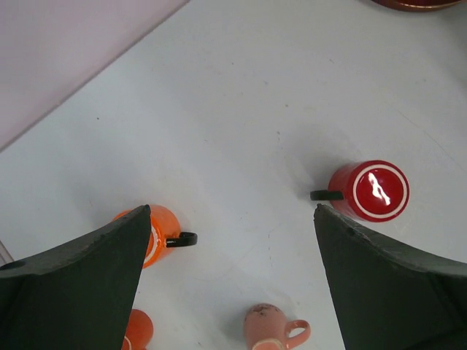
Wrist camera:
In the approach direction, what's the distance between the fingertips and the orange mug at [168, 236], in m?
Estimated 0.11 m.
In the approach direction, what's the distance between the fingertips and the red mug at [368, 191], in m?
Estimated 0.14 m.
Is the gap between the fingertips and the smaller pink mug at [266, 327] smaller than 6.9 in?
No
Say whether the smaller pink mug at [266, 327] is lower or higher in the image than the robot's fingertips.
In the image, the smaller pink mug at [266, 327] appears lower than the robot's fingertips.
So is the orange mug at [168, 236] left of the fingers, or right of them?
Left!
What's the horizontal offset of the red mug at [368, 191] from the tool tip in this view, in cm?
My estimate is 18 cm right.
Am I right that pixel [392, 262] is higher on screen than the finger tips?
No.
